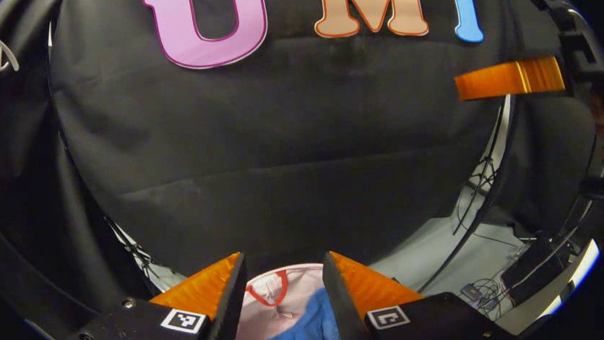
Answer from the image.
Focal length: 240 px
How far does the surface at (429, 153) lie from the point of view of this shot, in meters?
0.58 meters.

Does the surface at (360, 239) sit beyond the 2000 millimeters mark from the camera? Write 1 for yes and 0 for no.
0

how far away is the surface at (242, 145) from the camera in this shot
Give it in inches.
18 inches.

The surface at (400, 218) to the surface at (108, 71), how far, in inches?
36 inches.

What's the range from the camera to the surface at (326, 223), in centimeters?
63 centimeters.

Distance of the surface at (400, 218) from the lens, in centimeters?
70 centimeters.

